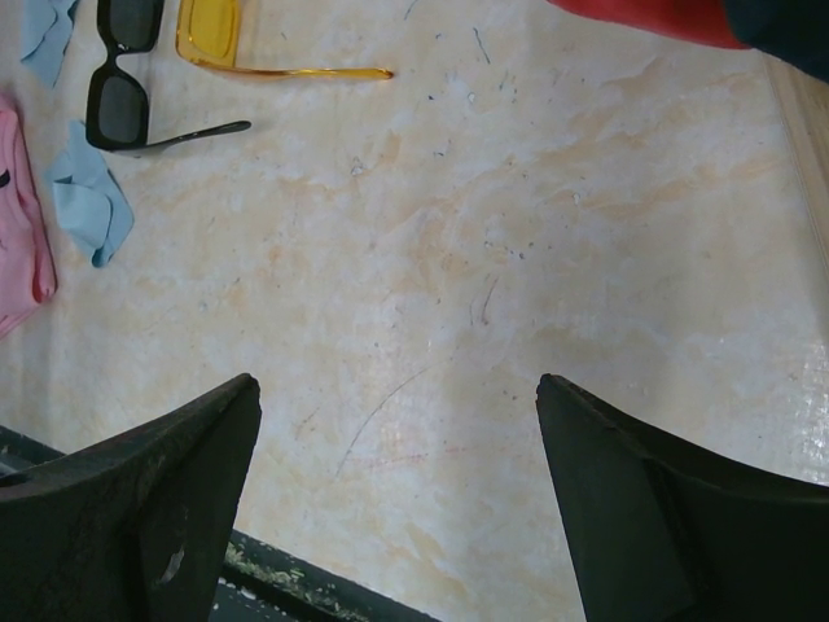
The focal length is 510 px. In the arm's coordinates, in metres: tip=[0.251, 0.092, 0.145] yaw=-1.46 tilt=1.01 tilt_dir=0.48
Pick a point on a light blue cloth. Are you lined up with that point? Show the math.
Light blue cloth: at (93, 210)
Spot straight below the gripper: (531, 361)
Error right in the picture: about -0.398 m
Error up in the picture: about 0.123 m
Picture right, in the arm's axes = (cos(yaw), sin(yaw)) = (cos(-1.46), sin(-1.46)) = (0.111, -0.994)
Picture up, in the arm's axes = (-sin(yaw), cos(yaw)) = (0.994, 0.111)
Move = error right * picture right + error up * picture up = -0.398 * (0.111, -0.994) + 0.123 * (0.994, 0.111) = (0.078, 0.409) m
Target = tip + move = (0.251, 0.092) + (0.078, 0.409) = (0.329, 0.501) m
Distance to move = sqrt(0.078^2 + 0.409^2) = 0.416 m
Lined up (within 0.02 m)? 0.416 >= 0.02, so no
